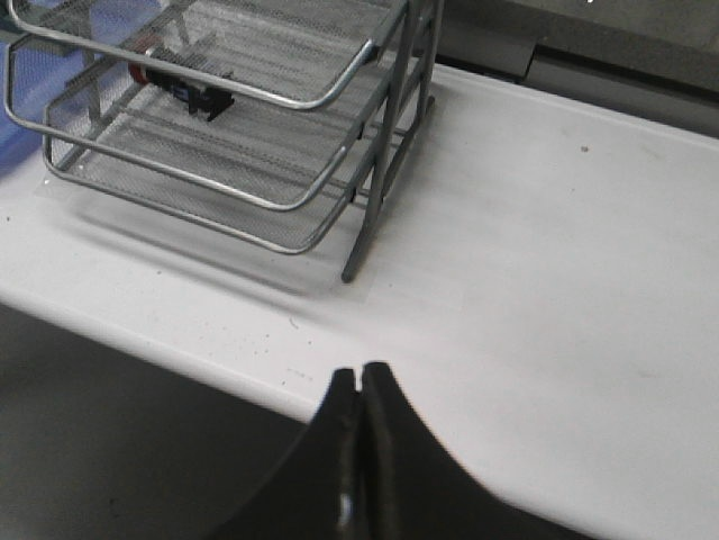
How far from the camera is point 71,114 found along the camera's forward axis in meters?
0.486

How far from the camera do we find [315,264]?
1.527 feet

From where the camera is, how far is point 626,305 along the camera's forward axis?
0.467 metres

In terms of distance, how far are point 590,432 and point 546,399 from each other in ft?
0.114

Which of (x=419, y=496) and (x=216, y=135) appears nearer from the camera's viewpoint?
(x=419, y=496)

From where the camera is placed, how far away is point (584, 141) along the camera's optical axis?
61.1cm

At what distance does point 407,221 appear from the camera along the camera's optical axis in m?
0.509

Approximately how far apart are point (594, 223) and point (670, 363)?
0.496 feet

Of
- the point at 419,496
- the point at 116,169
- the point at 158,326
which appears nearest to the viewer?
the point at 419,496

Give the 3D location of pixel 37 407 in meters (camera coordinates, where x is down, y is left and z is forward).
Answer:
(0.302, 0.638, 1.120)

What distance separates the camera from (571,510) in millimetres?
355

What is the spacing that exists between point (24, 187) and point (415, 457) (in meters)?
0.525

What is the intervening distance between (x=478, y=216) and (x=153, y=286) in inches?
11.57

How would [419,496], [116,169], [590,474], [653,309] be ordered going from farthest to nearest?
[116,169], [653,309], [590,474], [419,496]

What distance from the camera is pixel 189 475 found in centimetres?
105.1

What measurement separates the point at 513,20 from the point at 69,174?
48.4 cm

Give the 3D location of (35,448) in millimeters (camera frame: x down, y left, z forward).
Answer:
(366, 615, 1070)

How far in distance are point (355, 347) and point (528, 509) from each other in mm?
157

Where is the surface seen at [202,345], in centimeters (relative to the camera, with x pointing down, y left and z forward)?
(6.5, 11.2, 40.7)

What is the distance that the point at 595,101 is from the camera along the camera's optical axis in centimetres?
65.9

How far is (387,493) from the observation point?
0.231 feet

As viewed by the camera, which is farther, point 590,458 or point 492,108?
point 492,108

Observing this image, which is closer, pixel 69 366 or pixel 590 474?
pixel 590 474
